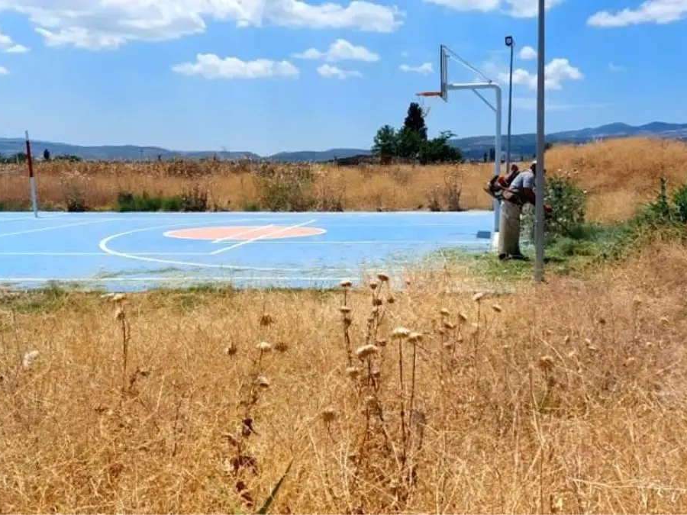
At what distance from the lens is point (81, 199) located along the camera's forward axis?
23759 millimetres

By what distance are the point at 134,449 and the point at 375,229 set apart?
46.0ft

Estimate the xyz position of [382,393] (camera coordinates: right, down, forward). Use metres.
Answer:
(0.19, 0.66, 3.83)

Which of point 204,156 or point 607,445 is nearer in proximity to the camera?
point 607,445

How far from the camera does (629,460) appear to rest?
2.94m

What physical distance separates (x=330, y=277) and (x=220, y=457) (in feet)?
23.5

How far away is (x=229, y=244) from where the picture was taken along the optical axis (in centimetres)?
1461

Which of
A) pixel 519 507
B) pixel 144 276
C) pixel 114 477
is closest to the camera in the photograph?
pixel 519 507

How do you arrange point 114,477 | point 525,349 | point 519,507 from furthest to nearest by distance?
1. point 525,349
2. point 114,477
3. point 519,507

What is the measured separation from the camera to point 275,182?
2349cm

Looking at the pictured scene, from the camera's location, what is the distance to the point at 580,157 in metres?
31.9

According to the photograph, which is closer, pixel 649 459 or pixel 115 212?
pixel 649 459

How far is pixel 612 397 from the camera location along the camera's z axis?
386cm

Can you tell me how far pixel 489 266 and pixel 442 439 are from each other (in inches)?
310

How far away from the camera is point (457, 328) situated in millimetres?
4374

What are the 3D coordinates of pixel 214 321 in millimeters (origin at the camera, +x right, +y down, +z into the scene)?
(-991, 494, 6066)

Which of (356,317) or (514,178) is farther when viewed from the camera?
(514,178)

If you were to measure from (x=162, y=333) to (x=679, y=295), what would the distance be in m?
4.20

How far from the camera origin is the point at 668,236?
9.11m

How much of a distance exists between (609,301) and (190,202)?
729 inches

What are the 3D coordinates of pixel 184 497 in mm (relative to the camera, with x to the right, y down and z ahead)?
(-595, 899, 2945)

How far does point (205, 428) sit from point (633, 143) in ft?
105

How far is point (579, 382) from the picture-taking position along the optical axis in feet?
13.6
